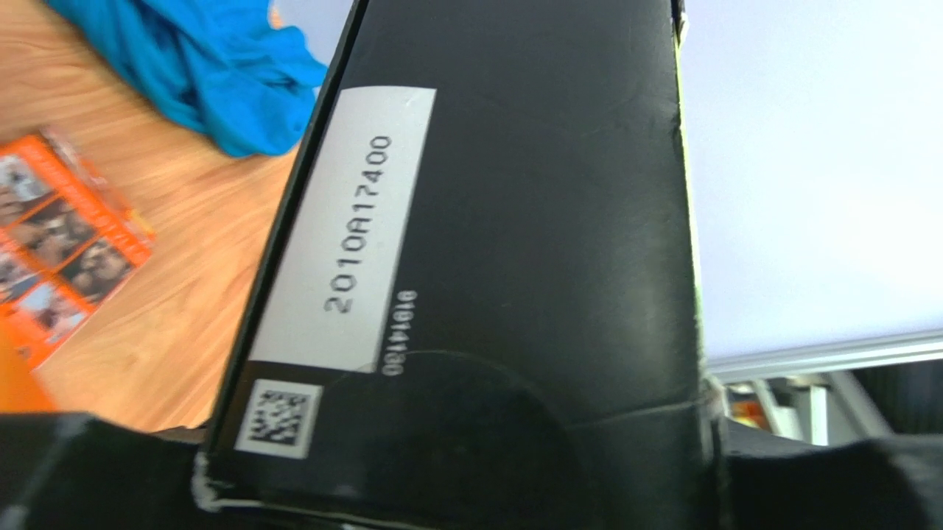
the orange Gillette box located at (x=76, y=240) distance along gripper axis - 12.3 cm
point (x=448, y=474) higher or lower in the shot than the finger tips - lower
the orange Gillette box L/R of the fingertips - left
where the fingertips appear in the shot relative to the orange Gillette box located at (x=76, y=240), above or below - below
